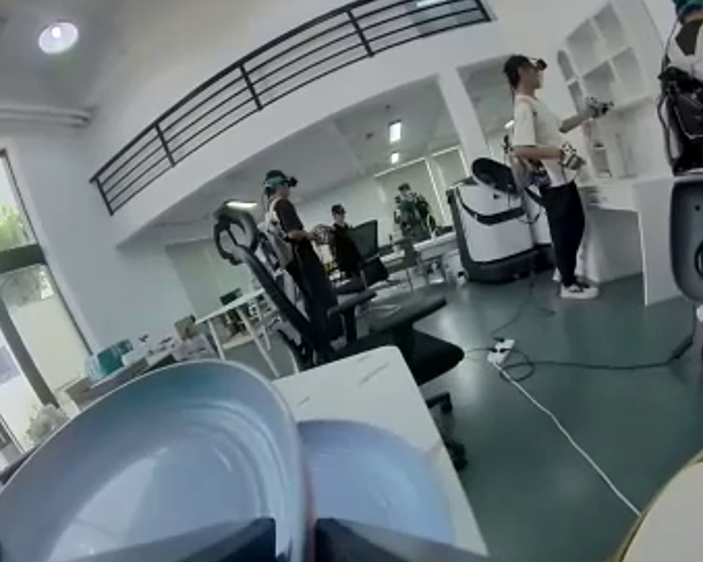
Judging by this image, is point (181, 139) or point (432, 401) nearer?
point (432, 401)

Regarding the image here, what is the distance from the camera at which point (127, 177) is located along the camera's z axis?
4.328 metres

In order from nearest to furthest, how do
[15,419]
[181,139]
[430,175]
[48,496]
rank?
[48,496]
[15,419]
[181,139]
[430,175]

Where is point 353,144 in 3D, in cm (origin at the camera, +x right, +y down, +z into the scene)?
(7.1, -227.4, 529.4)

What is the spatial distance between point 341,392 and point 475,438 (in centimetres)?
108.6

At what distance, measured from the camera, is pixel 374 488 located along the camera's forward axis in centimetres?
18.6

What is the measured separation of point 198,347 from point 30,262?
2893 millimetres

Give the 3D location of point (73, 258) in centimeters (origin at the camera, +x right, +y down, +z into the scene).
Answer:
(-395.4, -58.9, 359.5)

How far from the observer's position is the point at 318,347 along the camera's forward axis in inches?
36.11

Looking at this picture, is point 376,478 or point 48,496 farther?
point 376,478

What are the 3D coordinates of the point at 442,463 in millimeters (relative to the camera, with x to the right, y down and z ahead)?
(74, 132, 208)

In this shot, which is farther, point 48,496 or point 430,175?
point 430,175

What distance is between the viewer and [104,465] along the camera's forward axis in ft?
0.396

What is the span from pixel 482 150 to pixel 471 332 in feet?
7.786

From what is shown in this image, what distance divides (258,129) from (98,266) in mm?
3114

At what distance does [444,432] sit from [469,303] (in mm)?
1735

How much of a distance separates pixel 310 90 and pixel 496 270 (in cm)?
291.5

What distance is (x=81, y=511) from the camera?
10.0 cm

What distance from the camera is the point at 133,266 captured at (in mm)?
4685

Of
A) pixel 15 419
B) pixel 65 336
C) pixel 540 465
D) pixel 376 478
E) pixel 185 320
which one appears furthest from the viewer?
pixel 185 320

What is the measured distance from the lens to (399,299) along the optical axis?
3832mm

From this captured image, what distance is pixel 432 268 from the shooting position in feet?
13.848

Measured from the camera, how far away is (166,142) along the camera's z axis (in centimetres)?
412.0
